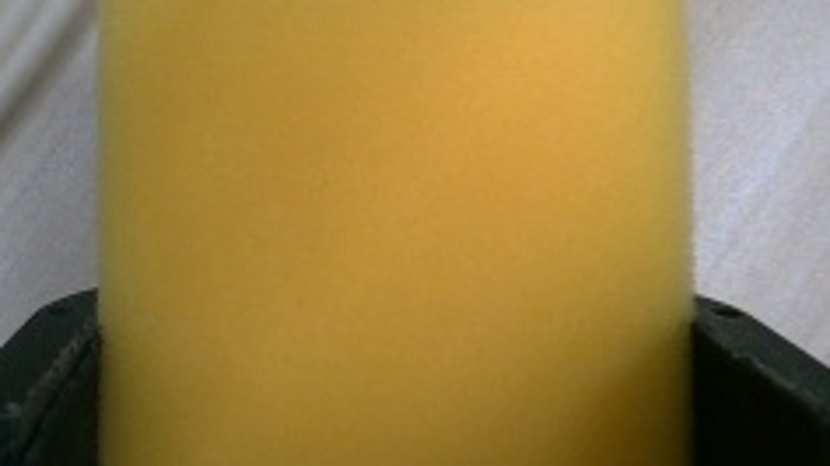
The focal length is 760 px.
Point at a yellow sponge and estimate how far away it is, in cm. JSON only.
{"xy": [393, 292], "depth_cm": 8.2}
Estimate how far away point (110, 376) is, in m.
0.09
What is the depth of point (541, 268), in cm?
8.3
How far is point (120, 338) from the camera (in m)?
0.09
